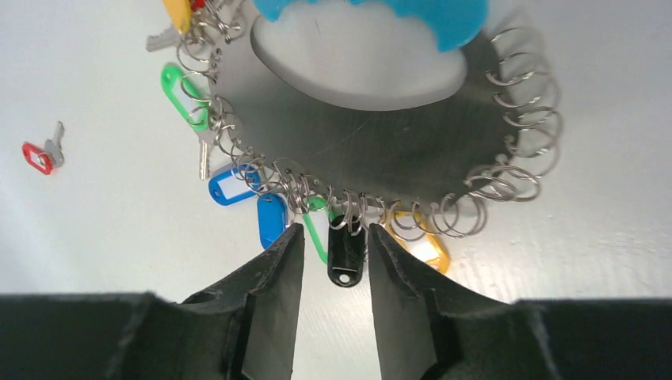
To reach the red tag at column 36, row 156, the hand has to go left.
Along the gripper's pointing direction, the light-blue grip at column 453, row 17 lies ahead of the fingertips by 6.2 centimetres.
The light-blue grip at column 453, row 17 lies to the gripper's right.
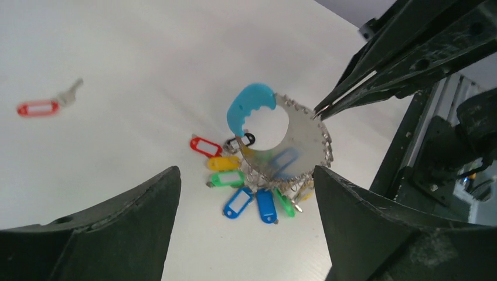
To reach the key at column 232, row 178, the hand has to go left.
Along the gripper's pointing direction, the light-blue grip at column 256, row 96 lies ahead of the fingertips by 12.2 centimetres.
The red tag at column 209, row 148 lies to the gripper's left.
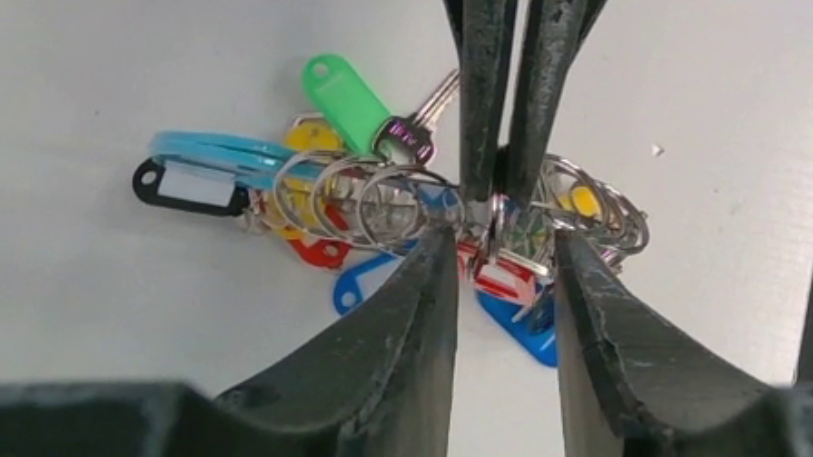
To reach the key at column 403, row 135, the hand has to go left.
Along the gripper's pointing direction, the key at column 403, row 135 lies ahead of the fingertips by 12.5 centimetres.
